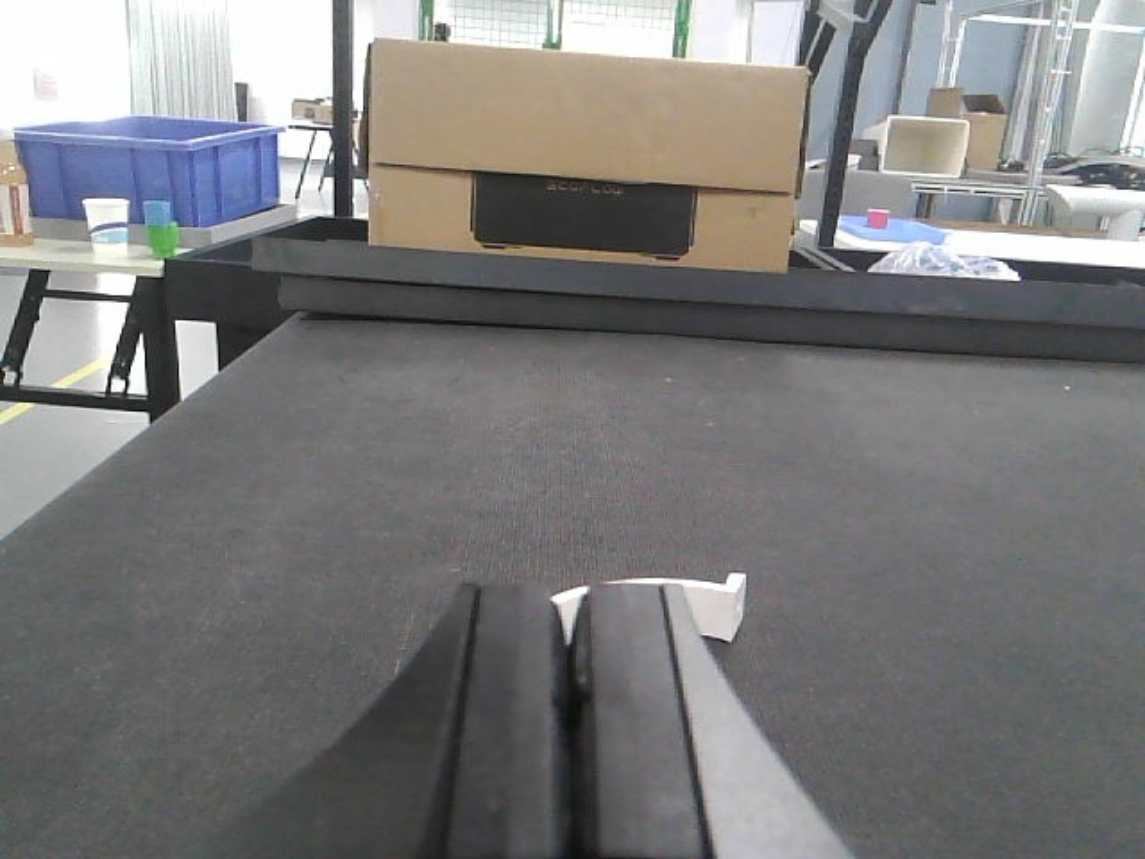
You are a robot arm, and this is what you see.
Would a small pan to the right move the blue bin @ (208,165) closer to the edge of the picture?
[A] yes [B] no
Answer:
A
If a hook dragged the blue bin @ (208,165) horizontally until it reached the nearer side edge of the picture, would it move right or left?
[A] right [B] left
Answer:
B
